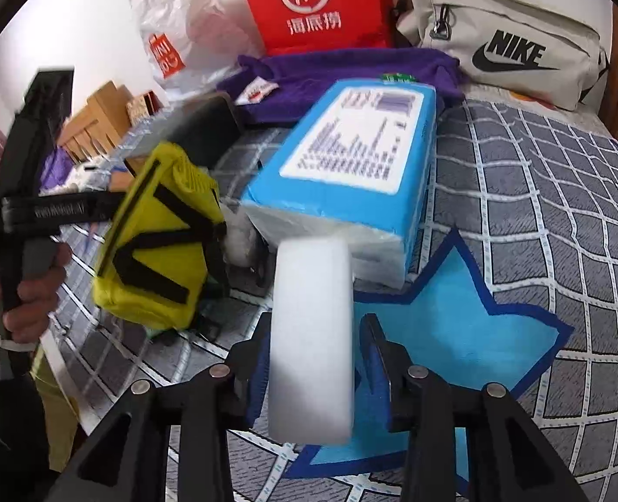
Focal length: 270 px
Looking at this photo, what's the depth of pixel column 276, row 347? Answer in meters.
approximately 0.100 m

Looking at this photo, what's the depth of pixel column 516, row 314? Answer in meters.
approximately 0.110 m

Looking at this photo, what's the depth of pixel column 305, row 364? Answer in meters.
approximately 0.091 m

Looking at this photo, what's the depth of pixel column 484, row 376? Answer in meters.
approximately 0.101 m

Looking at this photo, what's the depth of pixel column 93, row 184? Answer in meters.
approximately 0.362 m

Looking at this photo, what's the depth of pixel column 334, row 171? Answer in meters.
approximately 0.131 m

